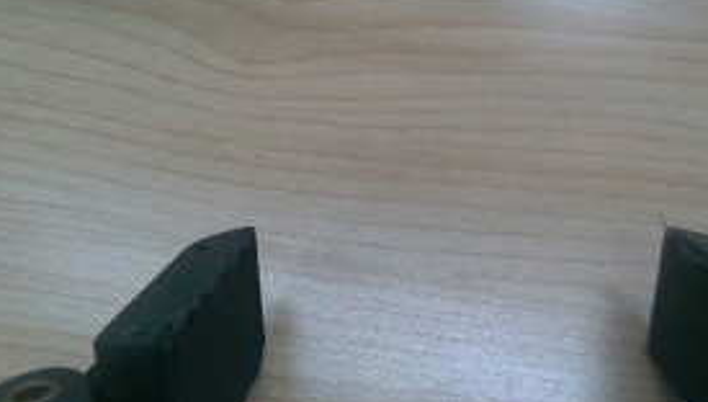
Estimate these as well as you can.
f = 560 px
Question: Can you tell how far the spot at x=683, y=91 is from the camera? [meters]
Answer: 0.130

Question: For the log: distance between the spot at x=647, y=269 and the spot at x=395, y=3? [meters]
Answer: 0.095

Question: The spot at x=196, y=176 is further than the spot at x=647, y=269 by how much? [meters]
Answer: 0.022

